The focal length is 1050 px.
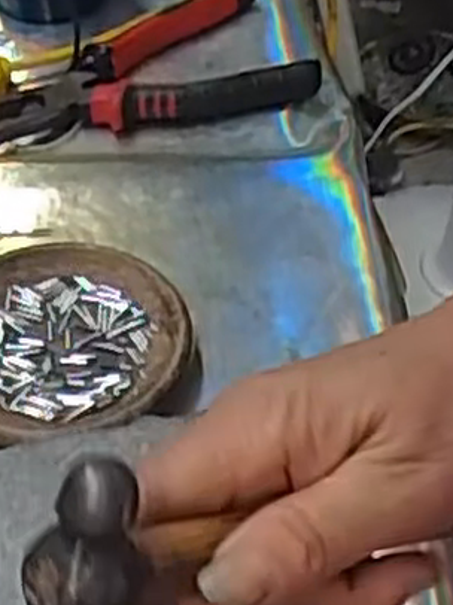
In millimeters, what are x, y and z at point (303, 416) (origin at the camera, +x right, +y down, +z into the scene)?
(19, 28, 268)

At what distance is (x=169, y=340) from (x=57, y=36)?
0.278 m

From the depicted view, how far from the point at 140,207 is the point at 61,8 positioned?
0.198 metres

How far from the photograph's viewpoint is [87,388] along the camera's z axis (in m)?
0.449

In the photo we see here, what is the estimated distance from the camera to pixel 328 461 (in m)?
0.272

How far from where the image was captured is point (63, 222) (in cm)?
52.1

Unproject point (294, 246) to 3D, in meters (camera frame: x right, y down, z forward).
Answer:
(0.033, -0.028, 0.517)

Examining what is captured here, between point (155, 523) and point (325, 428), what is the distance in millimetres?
50

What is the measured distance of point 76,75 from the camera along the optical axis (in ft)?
1.968

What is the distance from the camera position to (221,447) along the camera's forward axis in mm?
267

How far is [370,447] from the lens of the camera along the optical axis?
0.271 meters

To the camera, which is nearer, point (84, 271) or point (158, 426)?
point (158, 426)

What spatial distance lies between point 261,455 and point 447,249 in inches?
37.01

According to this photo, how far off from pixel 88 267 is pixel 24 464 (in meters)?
0.145

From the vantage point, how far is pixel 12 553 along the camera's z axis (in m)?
0.340

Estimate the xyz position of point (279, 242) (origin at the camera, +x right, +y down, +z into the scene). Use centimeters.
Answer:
(2.6, -3.0, 51.8)

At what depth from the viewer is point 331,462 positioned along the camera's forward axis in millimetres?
272

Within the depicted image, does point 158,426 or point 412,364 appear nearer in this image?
point 412,364

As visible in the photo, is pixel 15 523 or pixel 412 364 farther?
pixel 15 523

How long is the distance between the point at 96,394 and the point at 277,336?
0.290 feet

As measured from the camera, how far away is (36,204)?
0.530 meters

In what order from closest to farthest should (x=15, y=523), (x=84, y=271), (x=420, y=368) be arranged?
(x=420, y=368), (x=15, y=523), (x=84, y=271)

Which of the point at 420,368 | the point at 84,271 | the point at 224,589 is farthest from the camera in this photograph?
the point at 84,271
